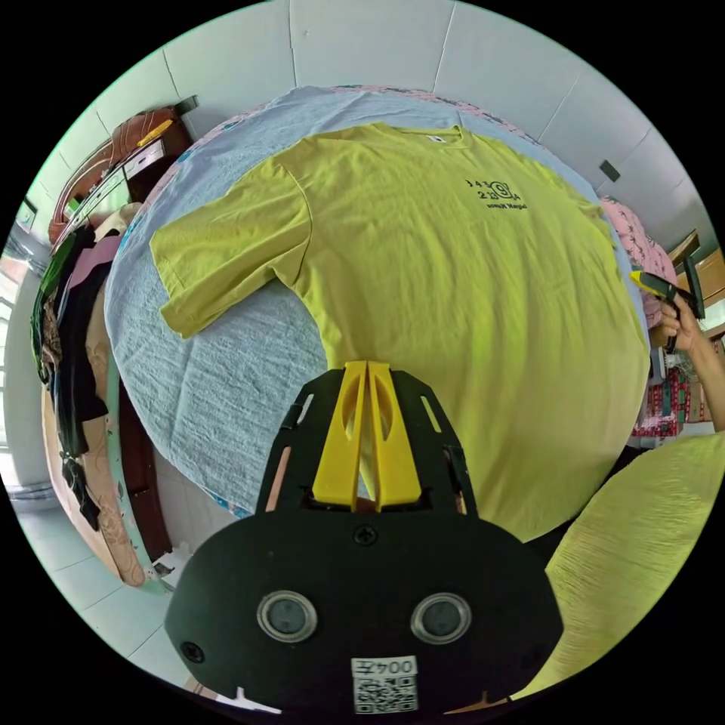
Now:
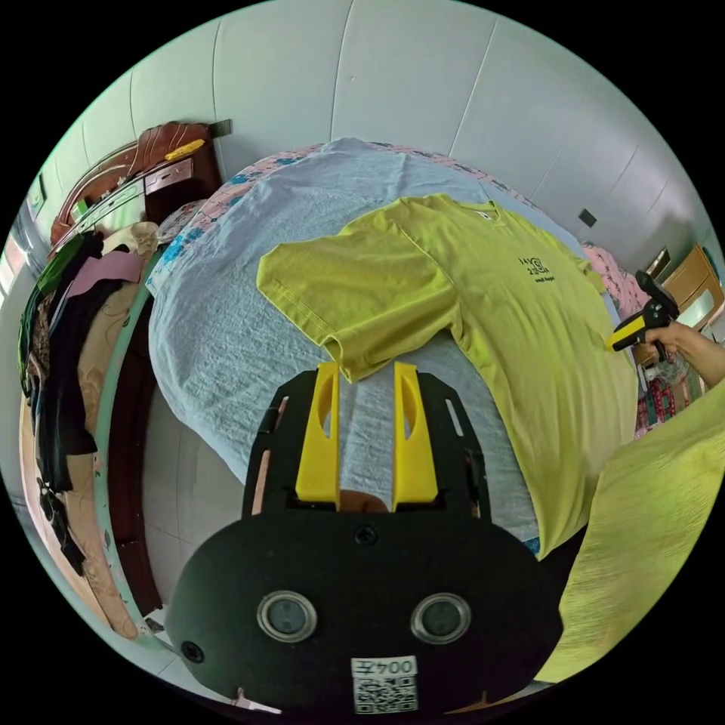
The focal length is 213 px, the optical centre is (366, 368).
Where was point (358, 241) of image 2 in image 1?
[233, 198]
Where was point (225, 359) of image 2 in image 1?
[132, 328]
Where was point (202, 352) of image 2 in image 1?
[123, 324]
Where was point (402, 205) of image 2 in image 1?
[304, 144]
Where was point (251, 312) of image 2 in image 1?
[149, 287]
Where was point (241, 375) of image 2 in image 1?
[137, 339]
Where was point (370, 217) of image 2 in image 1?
[258, 167]
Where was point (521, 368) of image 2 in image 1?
[398, 318]
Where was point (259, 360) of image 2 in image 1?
[146, 326]
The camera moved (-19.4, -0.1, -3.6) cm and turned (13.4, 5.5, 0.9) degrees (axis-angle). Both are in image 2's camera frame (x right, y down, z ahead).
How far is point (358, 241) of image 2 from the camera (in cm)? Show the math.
Match in image 1: (233, 198)
Lens distortion: too large to triangulate
Depth by eye ≈ 26.7 cm
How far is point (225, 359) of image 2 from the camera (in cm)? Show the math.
Match in image 1: (132, 328)
Lens distortion: too large to triangulate
Depth by eye ≈ 19.3 cm
